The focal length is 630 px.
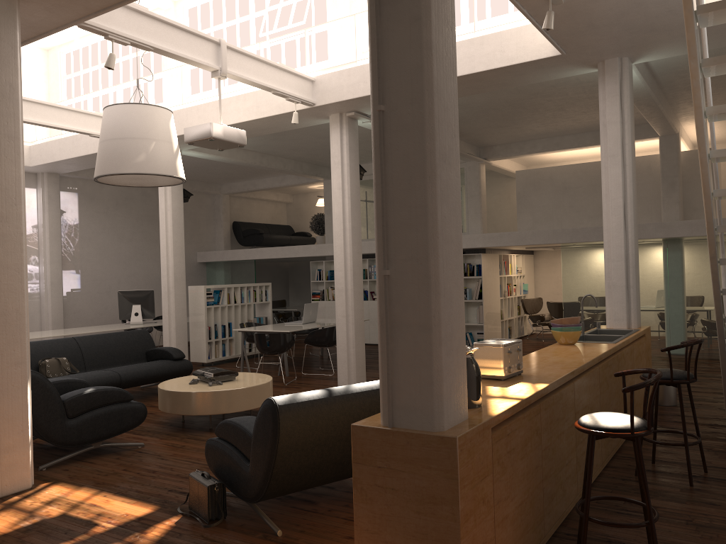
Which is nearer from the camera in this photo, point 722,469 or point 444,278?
point 444,278

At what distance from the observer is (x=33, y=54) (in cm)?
1669

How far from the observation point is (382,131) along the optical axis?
362 centimetres

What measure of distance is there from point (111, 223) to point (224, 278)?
4.15 metres

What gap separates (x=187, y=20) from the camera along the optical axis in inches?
559

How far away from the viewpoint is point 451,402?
3.58m

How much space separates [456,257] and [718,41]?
6.92 metres

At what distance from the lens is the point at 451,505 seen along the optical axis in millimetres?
3392

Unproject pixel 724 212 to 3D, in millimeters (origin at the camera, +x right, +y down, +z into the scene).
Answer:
(9883, -1616, 17168)

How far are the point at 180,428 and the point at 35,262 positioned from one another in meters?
10.3

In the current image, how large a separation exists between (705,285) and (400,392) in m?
12.2

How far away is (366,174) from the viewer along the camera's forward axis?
61.4 feet

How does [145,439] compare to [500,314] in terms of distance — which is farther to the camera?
[500,314]

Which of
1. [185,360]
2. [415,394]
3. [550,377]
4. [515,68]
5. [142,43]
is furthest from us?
[185,360]

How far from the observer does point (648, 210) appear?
49.5 feet

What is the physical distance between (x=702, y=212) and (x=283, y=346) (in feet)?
33.0

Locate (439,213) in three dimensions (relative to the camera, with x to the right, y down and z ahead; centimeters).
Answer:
(43, -33, 352)

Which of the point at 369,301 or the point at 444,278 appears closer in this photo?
the point at 444,278

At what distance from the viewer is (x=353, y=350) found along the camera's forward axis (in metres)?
11.4

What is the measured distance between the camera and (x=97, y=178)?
9562mm

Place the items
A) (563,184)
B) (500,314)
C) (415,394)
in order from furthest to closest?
(500,314), (563,184), (415,394)

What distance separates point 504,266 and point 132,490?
13.3 meters

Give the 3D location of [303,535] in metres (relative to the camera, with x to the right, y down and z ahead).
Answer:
(-0.47, 2.09, 4.98)
